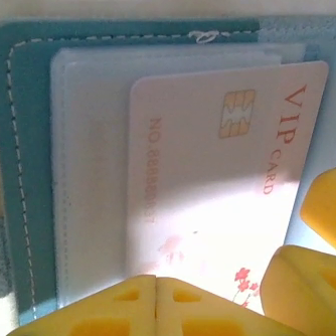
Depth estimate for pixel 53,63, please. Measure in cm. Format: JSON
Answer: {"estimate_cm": 7.1}
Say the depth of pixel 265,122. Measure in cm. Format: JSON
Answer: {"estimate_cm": 9.9}
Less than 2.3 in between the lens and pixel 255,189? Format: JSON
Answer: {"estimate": false}
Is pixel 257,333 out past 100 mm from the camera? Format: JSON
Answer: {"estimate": false}
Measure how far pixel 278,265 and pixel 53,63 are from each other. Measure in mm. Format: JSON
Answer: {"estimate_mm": 60}
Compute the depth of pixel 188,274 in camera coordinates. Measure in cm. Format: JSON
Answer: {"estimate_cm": 11.2}
